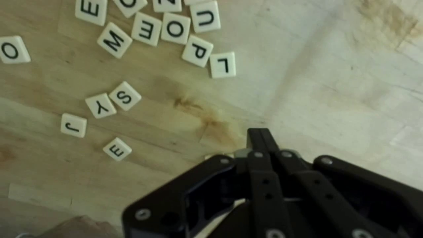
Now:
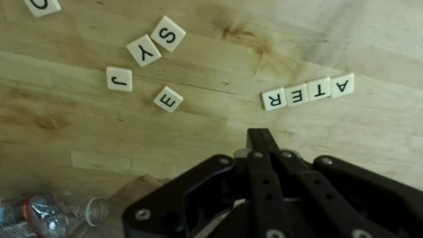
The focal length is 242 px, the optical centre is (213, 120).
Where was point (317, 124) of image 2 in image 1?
hidden
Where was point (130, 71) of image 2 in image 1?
[85, 120]
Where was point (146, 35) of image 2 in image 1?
[105, 93]
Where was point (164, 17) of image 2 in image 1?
[124, 82]
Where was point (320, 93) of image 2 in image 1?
hidden
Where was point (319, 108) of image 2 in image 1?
hidden
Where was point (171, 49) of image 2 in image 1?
[125, 109]
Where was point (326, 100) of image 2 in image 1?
hidden
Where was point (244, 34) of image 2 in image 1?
[193, 106]
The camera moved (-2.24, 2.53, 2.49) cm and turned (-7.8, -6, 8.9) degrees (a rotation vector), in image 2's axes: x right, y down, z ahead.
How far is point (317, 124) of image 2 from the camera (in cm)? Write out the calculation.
Same point in image 1: hidden, so can't triangulate
Depth by eye ≈ 23.3 cm
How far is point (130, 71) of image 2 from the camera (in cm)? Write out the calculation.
Same point in image 1: (85, 120)
Lens distortion: small
Corrected for the turn = (85, 120) rotated by (7.8, 6, -8.9) degrees = (114, 105)
Shift in y = 105 - 71 = 34 px
Pixels from centre = 105 - 120 = -15 px
Depth = (focal length * move down - pixels from centre * move ahead) / shift = (242 * 2.53 - (-15) * 2.49) / 34 = (612.26 - (-37.35)) / 34 = 649.61 / 34 = 19.1 cm
